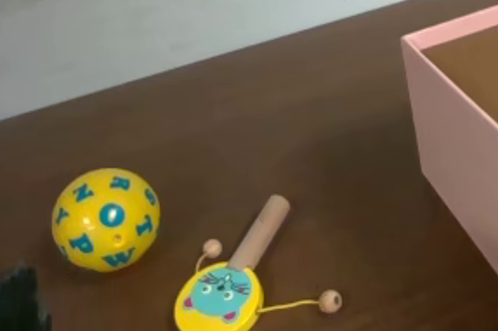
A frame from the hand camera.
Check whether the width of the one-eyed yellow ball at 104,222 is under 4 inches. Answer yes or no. Yes.
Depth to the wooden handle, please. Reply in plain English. Maybe 13.5 inches.
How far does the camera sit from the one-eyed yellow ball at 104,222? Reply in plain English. 12.9 inches or so.
